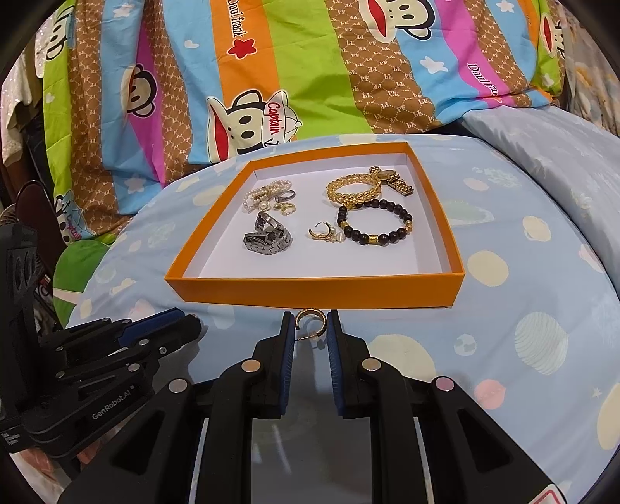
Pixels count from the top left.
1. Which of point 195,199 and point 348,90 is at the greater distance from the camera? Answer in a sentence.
Point 348,90 is further.
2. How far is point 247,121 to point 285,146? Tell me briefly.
About 14.6 centimetres apart.
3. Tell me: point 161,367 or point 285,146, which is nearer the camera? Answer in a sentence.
It looks like point 161,367 is nearer.
